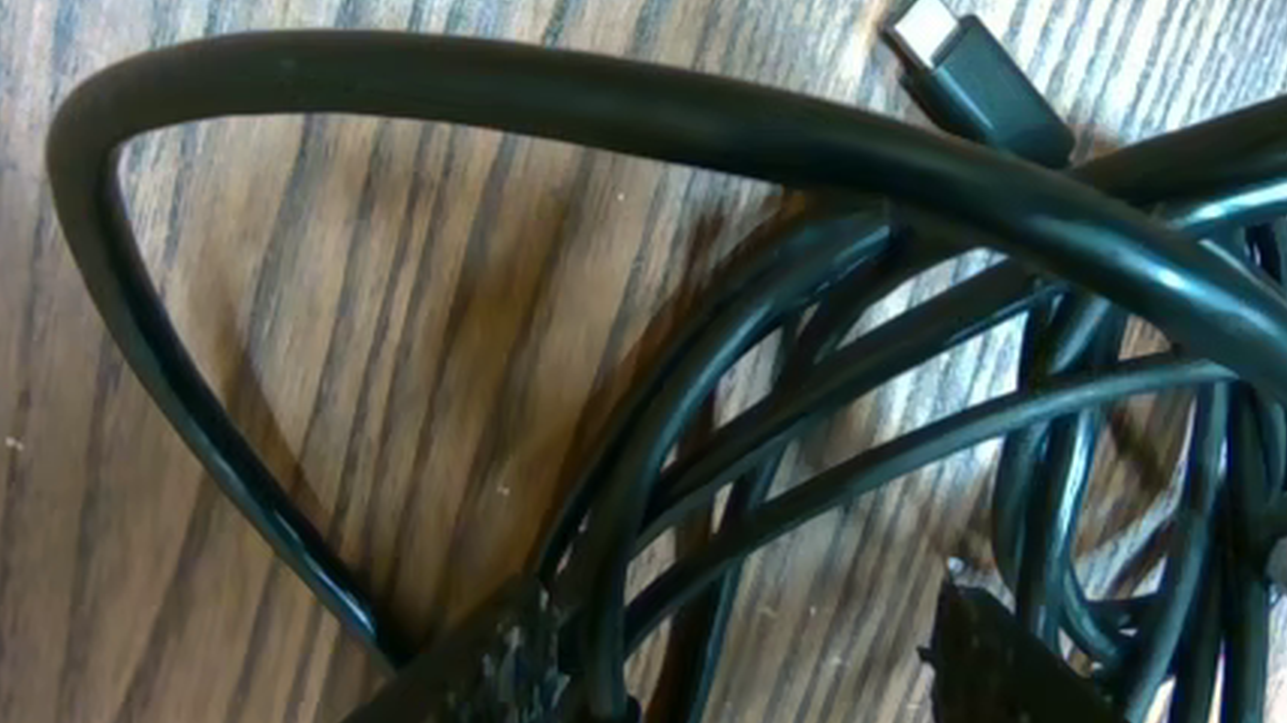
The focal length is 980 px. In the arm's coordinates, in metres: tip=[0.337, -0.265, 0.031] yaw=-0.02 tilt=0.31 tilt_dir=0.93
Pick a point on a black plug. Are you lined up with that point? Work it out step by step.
Black plug: at (969, 82)
Where the gripper would land: (712, 516)
Gap right in the image ≈ 0.033 m
Gap up in the image ≈ 0.053 m
Image right, in the arm's axes = (cos(yaw), sin(yaw)) = (cos(-0.02), sin(-0.02)) = (1.000, -0.020)
Image up, in the arm's axes = (-sin(yaw), cos(yaw)) = (0.020, 1.000)
Move = gap right × image right + gap up × image up = 0.033 × (1.000, -0.020) + 0.053 × (0.020, 1.000) = (0.034, 0.052) m
Target = tip + move = (0.337, -0.265) + (0.034, 0.052) = (0.371, -0.213) m
Distance to move = √(0.034² + 0.052²) = 0.062 m
Lined up (within 0.02 m)? 0.062 ≥ 0.02, so no
